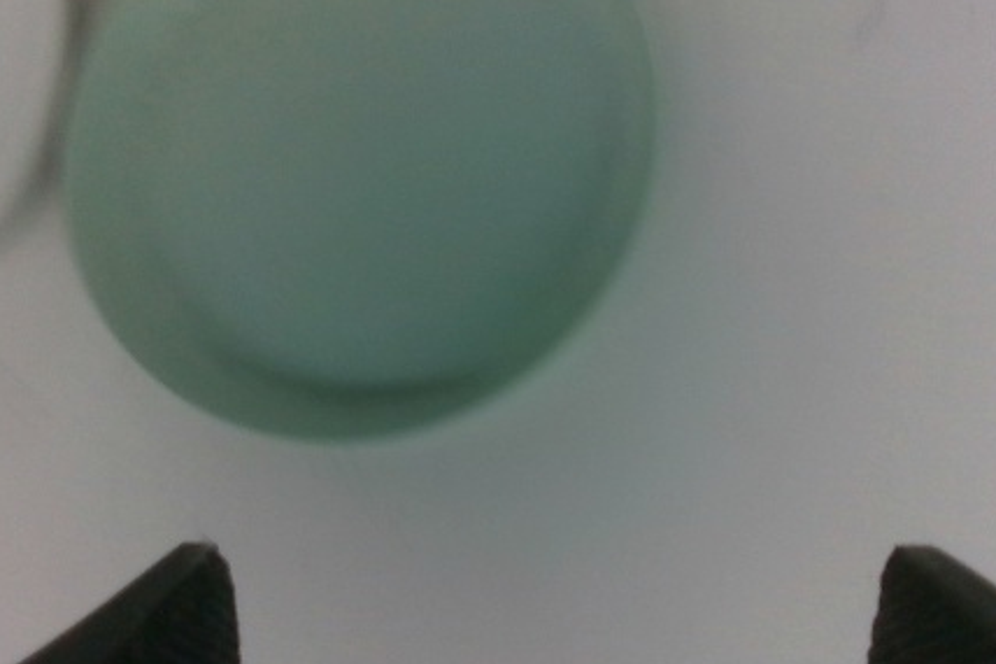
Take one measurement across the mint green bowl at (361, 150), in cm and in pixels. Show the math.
Real size ≈ 18.3 cm
Edge pixels: (66, 178), (645, 178)
Apparent size = 645 − 66 = 579 px
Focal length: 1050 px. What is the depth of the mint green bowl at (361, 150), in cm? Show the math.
Depth = focal length × real size ÷ apparent size = 1050 × 18.3 ÷ 579 = 33.2 cm
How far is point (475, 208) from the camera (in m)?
0.31
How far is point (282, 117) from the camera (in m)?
0.34
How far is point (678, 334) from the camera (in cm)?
29.5
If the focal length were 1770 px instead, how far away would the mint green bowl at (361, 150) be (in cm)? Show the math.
Depth = focal length × real size ÷ apparent size = 1770 × 18.3 ÷ 579 = 55.9 cm
